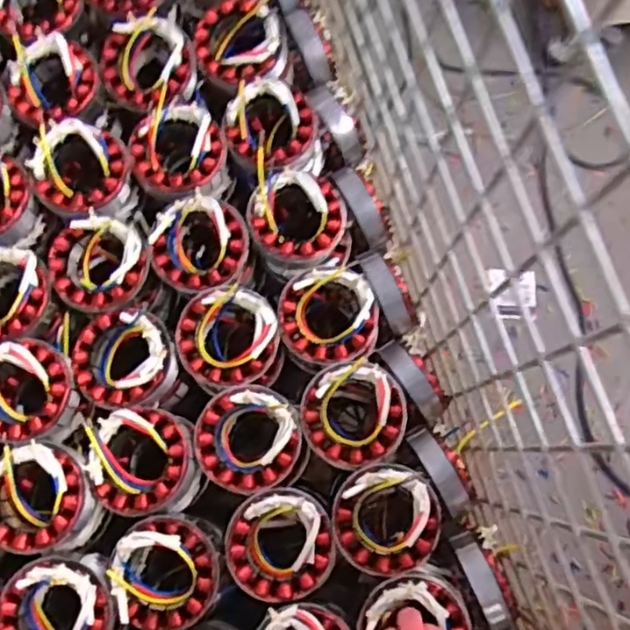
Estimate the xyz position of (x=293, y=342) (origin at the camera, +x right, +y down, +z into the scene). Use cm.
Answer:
(-1.9, 2.4, 58.8)

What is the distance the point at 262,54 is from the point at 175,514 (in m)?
0.42

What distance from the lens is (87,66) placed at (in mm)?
617

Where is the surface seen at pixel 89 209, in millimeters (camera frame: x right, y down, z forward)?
(-195, -92, 578)

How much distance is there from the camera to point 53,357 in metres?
0.57

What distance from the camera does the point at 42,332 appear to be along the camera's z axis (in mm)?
602

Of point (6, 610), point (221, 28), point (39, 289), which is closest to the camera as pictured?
point (6, 610)

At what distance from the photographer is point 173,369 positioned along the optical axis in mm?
575

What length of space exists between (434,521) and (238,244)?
0.29 metres

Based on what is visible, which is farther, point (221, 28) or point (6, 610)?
point (221, 28)

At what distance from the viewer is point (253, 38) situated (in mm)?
649

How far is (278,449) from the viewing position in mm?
550

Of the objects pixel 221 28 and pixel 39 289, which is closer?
pixel 39 289

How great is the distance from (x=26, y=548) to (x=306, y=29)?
538 millimetres

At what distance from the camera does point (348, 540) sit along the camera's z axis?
53.5cm

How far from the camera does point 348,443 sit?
554 millimetres

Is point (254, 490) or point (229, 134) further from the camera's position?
point (229, 134)

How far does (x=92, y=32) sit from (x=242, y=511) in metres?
0.49

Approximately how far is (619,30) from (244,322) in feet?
2.79

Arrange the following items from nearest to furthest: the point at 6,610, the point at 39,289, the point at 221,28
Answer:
the point at 6,610, the point at 39,289, the point at 221,28

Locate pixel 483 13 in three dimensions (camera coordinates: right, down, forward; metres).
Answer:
(0.306, -0.550, 1.216)

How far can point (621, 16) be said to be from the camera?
1.02m

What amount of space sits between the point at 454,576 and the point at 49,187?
0.50 m
